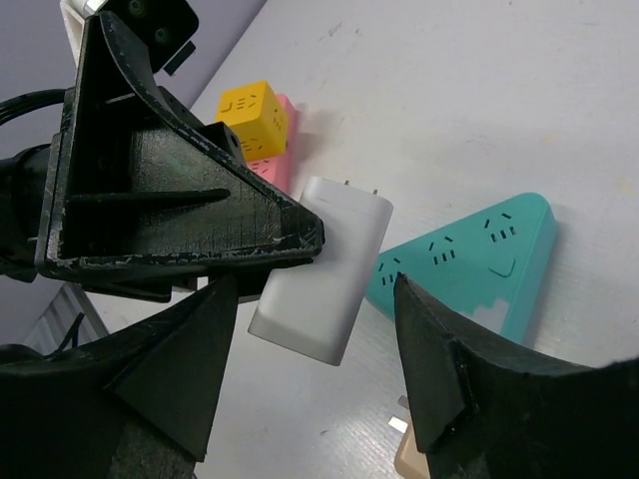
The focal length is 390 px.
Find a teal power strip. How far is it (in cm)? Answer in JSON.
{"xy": [482, 263], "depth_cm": 25.7}
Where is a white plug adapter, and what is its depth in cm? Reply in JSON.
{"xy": [310, 304], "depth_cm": 12.1}
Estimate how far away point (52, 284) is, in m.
0.656
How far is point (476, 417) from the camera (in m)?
0.066
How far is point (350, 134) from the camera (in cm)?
44.2
